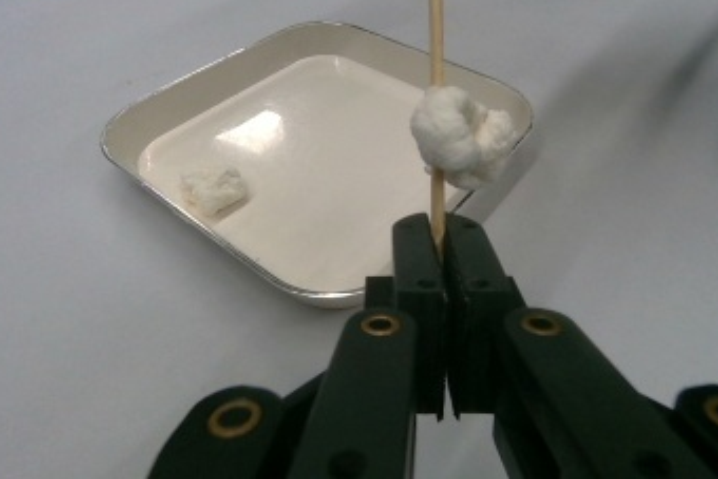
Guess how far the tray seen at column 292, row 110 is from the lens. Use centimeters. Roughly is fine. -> ~23 cm.
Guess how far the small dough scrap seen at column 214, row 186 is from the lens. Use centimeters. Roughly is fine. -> ~18 cm.
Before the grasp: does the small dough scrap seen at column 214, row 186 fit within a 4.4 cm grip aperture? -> Yes.
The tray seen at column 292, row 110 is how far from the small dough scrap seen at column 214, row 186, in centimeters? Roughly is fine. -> ~7 cm.
